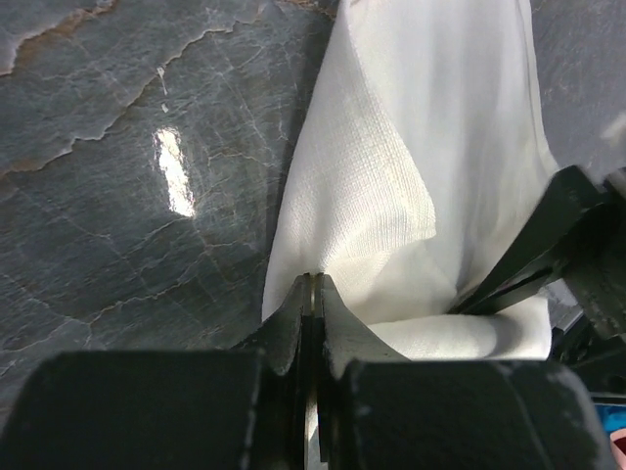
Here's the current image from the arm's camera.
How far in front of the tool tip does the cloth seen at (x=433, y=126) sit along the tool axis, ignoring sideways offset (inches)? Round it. That'd be 3 inches.
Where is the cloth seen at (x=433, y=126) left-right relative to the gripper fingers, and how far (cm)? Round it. For the cloth seen at (x=433, y=126): 5 centimeters to the right.
